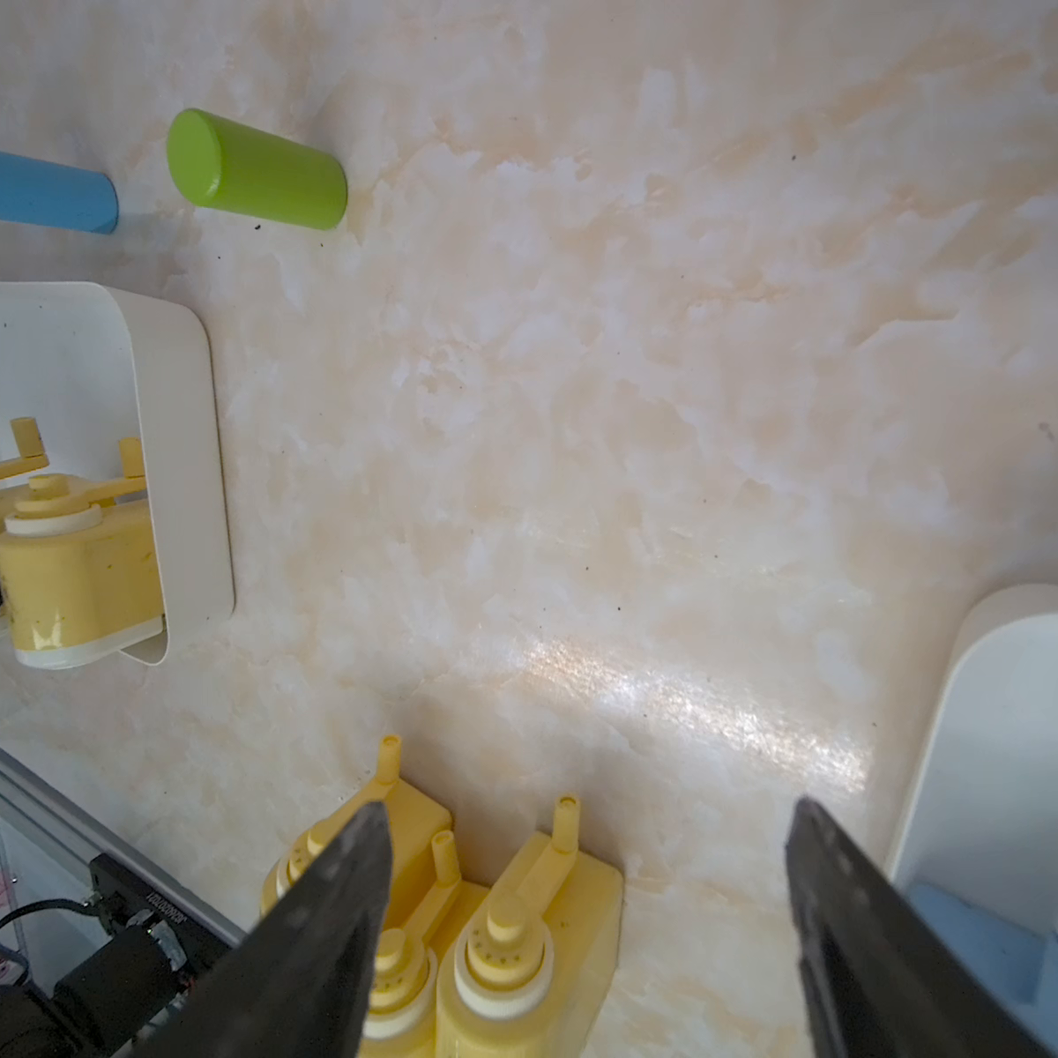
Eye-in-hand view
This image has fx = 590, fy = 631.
If an outpainting tool extended the scene outward past the green cylinder near <240, 170>, away from the small blue cylinder near <17, 189>, which border would grow, left or right?
right
The arm nudges the small blue cylinder near <17, 189> directly toward the green cylinder near <240, 170>. In which image direction does the small blue cylinder near <17, 189> move, left or right?
right
